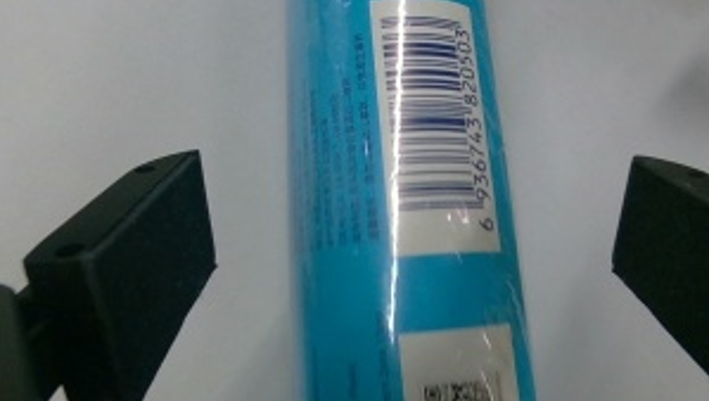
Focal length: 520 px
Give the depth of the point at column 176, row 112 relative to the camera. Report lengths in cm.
17.6 cm

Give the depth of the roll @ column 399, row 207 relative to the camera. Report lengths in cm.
10.9 cm

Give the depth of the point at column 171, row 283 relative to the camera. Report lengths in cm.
8.8 cm

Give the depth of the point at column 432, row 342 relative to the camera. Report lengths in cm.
10.3 cm

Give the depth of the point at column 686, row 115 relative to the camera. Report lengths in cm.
17.5 cm

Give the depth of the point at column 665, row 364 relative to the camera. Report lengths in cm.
15.8 cm

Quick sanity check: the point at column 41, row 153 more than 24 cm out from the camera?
no

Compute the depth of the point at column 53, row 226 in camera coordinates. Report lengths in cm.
16.8 cm

